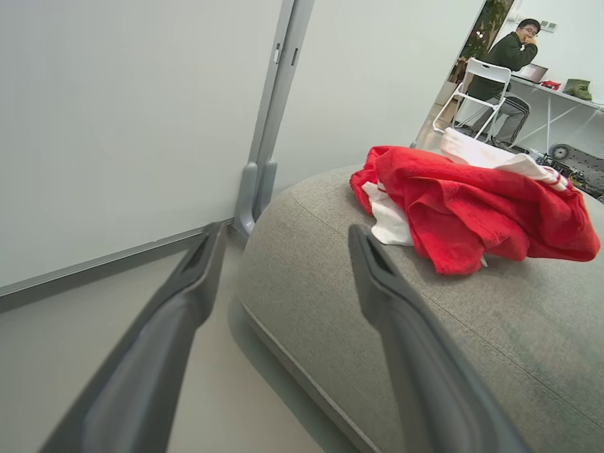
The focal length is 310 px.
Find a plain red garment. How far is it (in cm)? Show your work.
Position in the image: (480, 211)
Opposite edges: (460, 274), (485, 169)
Size in pixels = sqrt((485 - 460)^2 + (274 - 169)^2) = 108 px
Physical size: about 11.9 cm
Distance = focal length * physical size / size in pixels = 310 * 11.9 / 108 = 34.2 cm
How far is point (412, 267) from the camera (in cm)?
36.5
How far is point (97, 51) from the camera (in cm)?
40.5
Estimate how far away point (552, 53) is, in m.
3.048
